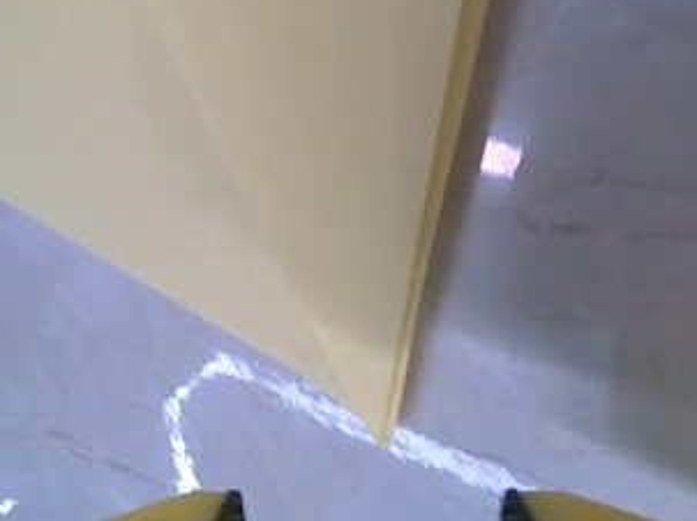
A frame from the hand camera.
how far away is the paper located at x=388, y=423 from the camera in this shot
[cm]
12.3 cm.
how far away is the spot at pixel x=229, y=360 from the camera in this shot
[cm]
13.8 cm.
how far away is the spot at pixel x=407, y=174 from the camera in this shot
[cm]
10.3 cm.
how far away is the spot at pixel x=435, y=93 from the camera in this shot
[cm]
9.6 cm.
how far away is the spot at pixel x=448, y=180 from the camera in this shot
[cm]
10.0 cm.
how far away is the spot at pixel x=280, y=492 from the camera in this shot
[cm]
14.5 cm.
